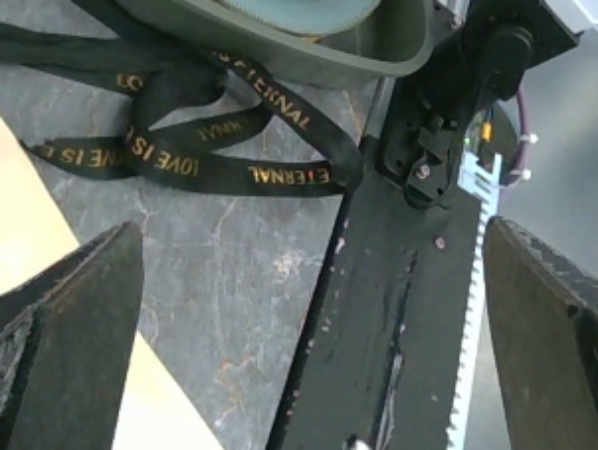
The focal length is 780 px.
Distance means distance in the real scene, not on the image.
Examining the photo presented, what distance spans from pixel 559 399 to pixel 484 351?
0.467m

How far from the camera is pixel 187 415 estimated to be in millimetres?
420

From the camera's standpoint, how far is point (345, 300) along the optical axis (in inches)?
19.88

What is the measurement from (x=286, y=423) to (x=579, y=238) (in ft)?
1.124

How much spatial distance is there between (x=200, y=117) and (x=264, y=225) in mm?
79

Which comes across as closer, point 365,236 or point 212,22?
point 212,22

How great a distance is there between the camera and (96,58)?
18.07 inches

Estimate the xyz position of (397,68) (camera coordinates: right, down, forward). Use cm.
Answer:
(6.7, -10.7, 51.9)

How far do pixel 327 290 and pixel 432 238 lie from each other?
0.107 meters

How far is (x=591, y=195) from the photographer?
70.1 cm

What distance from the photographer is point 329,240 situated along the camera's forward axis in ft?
1.714

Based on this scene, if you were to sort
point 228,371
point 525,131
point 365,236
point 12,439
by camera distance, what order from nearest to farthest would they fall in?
point 12,439
point 228,371
point 365,236
point 525,131

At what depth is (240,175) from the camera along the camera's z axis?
1.606 feet

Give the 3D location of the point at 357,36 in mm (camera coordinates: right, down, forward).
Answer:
(45, -145, 586)

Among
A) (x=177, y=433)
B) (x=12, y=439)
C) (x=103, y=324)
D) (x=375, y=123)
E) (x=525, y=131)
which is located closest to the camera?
(x=12, y=439)

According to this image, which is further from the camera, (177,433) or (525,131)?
(525,131)

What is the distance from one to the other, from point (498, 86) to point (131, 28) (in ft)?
0.848

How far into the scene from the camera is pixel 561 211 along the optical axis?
666mm

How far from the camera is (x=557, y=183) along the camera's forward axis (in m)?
0.679

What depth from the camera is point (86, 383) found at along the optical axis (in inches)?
4.57

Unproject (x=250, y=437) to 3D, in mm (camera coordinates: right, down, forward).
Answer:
(-26, 114, 439)

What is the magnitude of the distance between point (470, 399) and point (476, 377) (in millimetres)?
18
